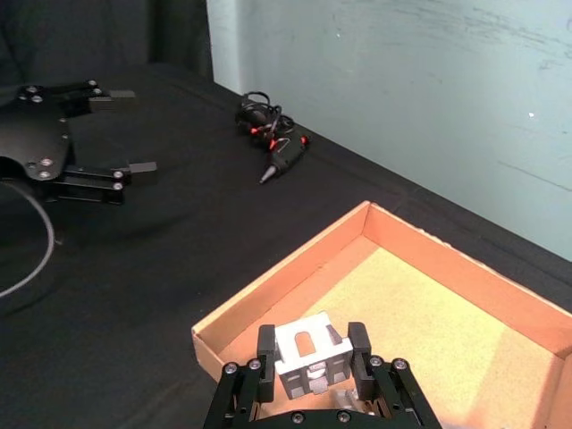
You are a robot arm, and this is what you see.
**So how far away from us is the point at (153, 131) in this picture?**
19.1 inches

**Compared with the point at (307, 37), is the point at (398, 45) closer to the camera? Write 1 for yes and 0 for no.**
1

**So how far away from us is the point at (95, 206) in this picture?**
13.9 inches

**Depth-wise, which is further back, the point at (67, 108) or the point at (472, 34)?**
the point at (472, 34)

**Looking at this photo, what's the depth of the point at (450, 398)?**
9.2 inches

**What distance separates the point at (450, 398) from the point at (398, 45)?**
24.7 inches

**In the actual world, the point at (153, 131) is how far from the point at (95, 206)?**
6.7 inches

